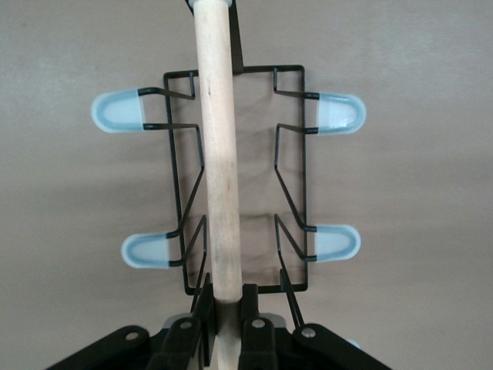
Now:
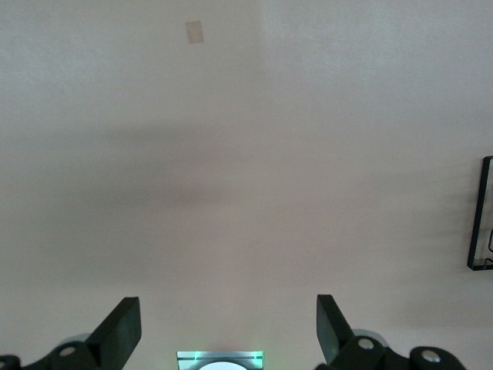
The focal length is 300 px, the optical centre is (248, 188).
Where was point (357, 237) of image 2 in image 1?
out of view
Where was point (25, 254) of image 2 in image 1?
out of view
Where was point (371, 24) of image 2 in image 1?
out of view
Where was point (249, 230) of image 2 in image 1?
hidden
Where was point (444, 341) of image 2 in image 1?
out of view
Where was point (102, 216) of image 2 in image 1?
[85, 218]
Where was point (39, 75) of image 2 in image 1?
out of view
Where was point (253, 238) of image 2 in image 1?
hidden
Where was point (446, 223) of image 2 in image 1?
out of view
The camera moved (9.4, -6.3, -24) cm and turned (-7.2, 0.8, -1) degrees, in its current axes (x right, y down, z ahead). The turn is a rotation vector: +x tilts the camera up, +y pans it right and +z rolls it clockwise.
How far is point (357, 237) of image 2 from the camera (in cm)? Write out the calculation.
Same point in image 1: out of view, so can't triangulate
Depth: about 56.3 cm
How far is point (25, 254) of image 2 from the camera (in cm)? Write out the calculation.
Same point in image 1: out of view, so can't triangulate
Depth: about 58.7 cm
